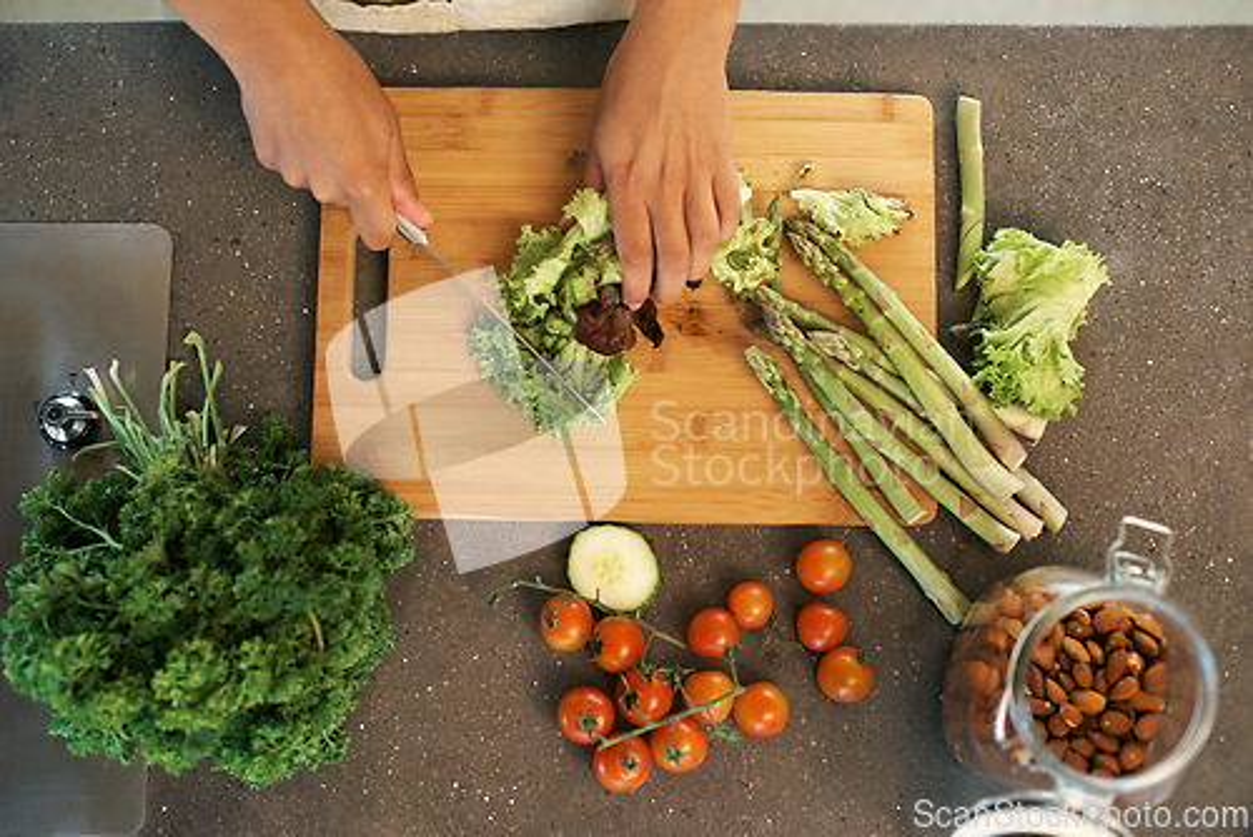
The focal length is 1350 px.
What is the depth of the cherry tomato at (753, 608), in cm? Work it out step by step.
Edge pixels: (750, 581), (750, 629)
Physical size: about 2.8 cm
Size in pixels = 629 - 581 = 48 px
Distance = focal length * physical size / size in pixels = 1350 * 2.8 / 48 = 78.7 cm
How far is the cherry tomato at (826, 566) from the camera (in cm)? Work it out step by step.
Edge pixels: (794, 566), (852, 566)
Physical size: about 3.3 cm
Size in pixels = 852 - 794 = 58 px
Distance = focal length * physical size / size in pixels = 1350 * 3.3 / 58 = 76.8 cm
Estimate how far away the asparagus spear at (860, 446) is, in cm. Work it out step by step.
Edge pixels: (764, 314), (918, 521)
Physical size: about 14.8 cm
Size in pixels = sqrt((918 - 764)^2 + (521 - 314)^2) = 258 px
Distance = focal length * physical size / size in pixels = 1350 * 14.8 / 258 = 77.4 cm
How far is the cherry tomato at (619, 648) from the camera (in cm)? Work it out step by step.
Edge pixels: (619, 615), (619, 673)
Physical size: about 3.3 cm
Size in pixels = 673 - 615 = 58 px
Distance = focal length * physical size / size in pixels = 1350 * 3.3 / 58 = 76.8 cm
